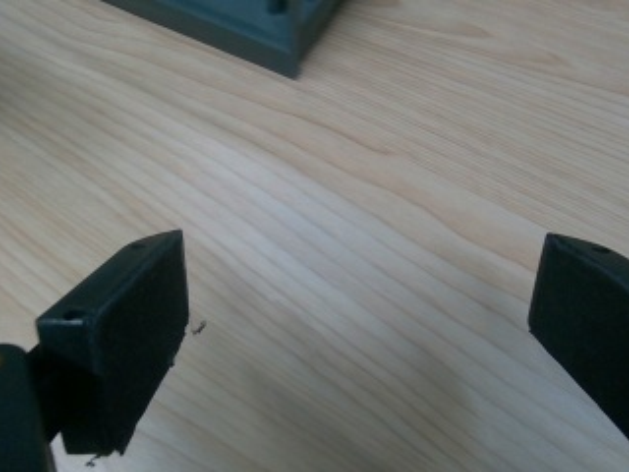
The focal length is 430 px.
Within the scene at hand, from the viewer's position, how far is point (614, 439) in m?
0.114

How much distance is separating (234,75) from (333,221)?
87 mm

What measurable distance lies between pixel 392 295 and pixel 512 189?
63 mm

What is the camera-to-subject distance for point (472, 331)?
0.425 feet

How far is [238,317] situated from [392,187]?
72mm

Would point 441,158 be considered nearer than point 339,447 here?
No

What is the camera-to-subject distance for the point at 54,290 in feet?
0.447

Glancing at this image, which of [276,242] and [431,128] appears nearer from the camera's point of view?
[276,242]

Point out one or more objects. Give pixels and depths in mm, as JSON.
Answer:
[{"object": "basket", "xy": [244, 26], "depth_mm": 184}]

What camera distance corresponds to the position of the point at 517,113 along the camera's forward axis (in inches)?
6.93

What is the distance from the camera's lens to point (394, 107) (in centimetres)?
17.8

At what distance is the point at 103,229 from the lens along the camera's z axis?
0.148m

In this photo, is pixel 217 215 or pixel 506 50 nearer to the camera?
pixel 217 215

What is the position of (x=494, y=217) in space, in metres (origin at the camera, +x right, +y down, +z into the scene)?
(0.064, -0.007, 0.150)

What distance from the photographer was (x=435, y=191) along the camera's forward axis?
6.14 inches

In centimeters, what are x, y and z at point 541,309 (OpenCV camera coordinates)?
(4.7, 1.5, 8.9)

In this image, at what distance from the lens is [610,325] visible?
0.237 feet

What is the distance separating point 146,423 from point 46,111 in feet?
0.452
